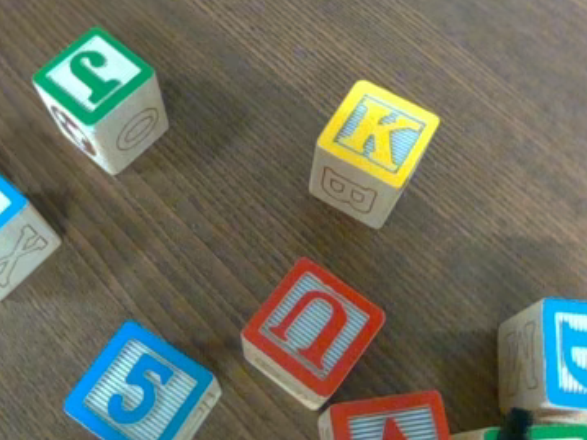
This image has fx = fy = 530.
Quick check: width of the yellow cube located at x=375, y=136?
0.030 m
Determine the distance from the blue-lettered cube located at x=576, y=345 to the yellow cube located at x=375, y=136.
0.084 m
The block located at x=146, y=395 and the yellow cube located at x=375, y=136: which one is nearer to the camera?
the block
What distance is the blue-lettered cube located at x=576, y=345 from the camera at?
0.145 m
